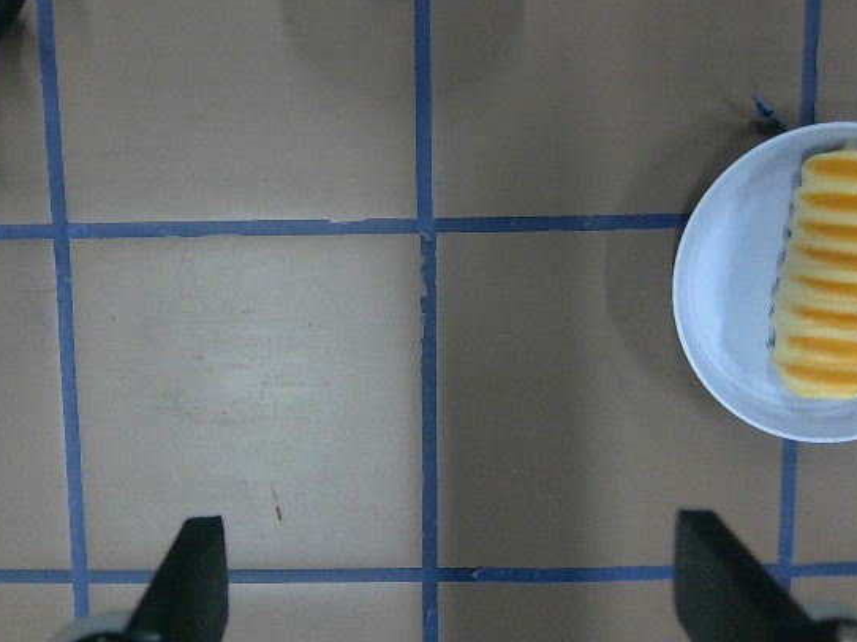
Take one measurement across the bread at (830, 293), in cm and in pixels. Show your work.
Real span ~ 14.9 cm
Endpoints: (830, 152), (830, 397)
Span in pixels = 397 - 152 = 245 px
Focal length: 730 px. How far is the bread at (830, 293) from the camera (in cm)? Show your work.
Distance = focal length * real span / span in pixels = 730 * 14.9 / 245 = 44.4 cm
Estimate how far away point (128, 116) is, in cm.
47.3
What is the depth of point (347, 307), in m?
0.485
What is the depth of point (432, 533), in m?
0.501
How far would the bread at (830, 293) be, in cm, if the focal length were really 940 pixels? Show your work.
Distance = focal length * real span / span in pixels = 940 * 14.9 / 245 = 57.2 cm
